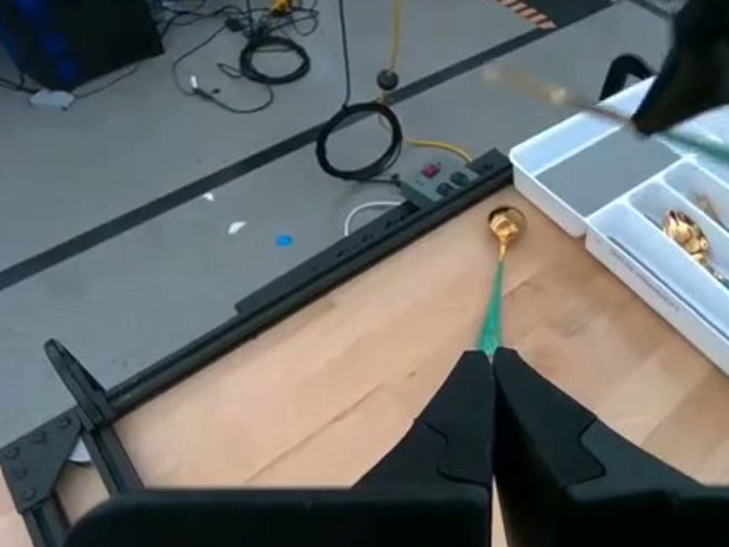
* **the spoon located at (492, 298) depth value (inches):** 21.2
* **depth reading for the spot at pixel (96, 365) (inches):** 58.8
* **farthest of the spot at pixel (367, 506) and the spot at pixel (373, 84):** spot at pixel (373, 84)
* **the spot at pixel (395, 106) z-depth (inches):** 81.7
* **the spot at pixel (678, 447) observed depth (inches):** 17.1
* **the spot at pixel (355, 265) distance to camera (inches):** 22.1
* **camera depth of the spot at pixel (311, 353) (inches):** 20.3
